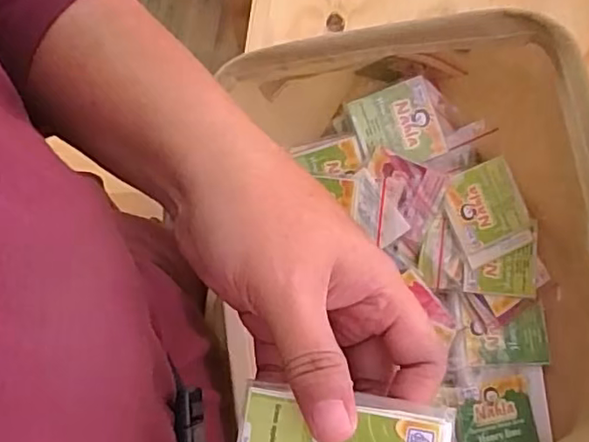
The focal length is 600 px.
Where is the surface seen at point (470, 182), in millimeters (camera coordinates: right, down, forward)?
(146, -31, 496)

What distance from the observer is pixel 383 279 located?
8.07 inches

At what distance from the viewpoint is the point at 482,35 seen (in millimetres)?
423

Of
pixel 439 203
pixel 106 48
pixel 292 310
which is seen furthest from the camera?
pixel 439 203

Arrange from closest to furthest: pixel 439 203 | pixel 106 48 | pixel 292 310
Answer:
pixel 292 310, pixel 106 48, pixel 439 203

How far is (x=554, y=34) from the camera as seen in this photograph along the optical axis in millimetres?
407

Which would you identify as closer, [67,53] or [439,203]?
[67,53]

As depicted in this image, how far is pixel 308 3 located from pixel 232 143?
0.461m

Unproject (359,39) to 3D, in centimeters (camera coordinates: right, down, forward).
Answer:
(4.5, -12.2, 41.8)

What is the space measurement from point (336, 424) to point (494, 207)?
35.9 centimetres

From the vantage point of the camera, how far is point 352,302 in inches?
8.13

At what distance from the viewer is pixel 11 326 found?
5.72 inches

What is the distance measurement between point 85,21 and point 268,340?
147mm

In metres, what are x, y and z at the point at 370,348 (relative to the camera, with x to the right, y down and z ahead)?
(0.029, 0.049, 0.222)

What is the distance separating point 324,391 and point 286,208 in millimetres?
60

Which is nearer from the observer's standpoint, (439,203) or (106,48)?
(106,48)

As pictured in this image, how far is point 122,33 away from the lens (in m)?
0.242

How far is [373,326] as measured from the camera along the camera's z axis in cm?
20.8

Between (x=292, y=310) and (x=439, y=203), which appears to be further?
(x=439, y=203)

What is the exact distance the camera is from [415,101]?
497mm

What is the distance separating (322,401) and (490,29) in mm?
326

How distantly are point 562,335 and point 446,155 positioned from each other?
7.23 inches

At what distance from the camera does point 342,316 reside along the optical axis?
0.705 ft
